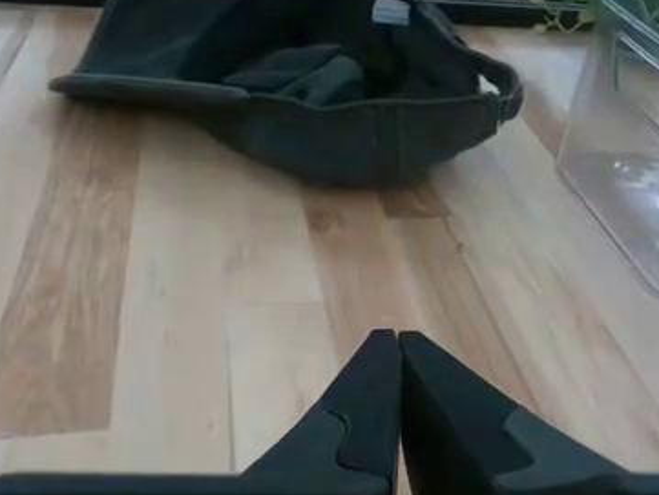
**What depth does the camera see the point at (650,386) at in centimeters? Tell me briefly.**
Roughly 25.1 centimetres from the viewpoint.

**What's the camera's distance to the point at (322,318) in centimeters? Tell me briefly.**
Depth: 26.1 centimetres.

**Tell me the distance from the viewpoint to the point at (384,395). I need it in centimeters. Tell me briefly.**
7.7 centimetres.

**Compute the depth of the point at (559,452) in camera coordinates. I need it in centimeters. Answer in a sentence.**
It's 6.2 centimetres away.

